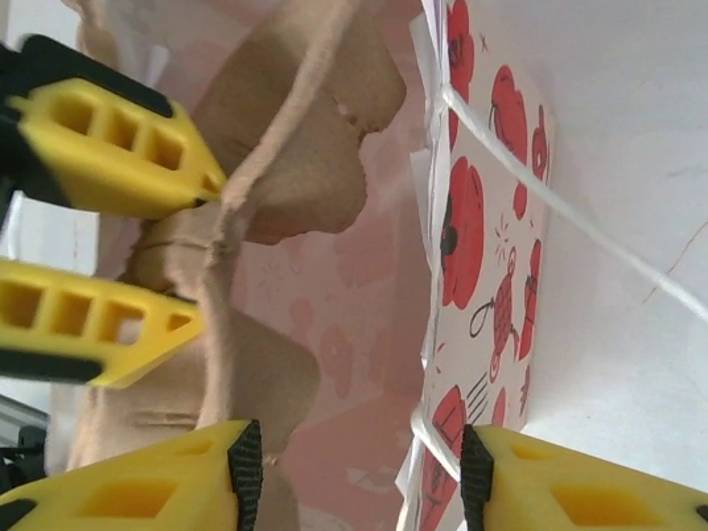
Less than 200 mm from the camera: is that where pixel [473, 493] is?
(A) No (B) Yes
B
What's the z-distance of pixel [653, 38] from the camera?
(A) 82 mm (B) 129 mm (C) 204 mm (D) 324 mm
D
please estimate depth for pixel [271, 93]
(A) 183 mm (B) 120 mm (C) 279 mm
A
what depth is pixel [641, 445] at
(A) 3392 mm (B) 703 mm (C) 320 mm (D) 1545 mm
C
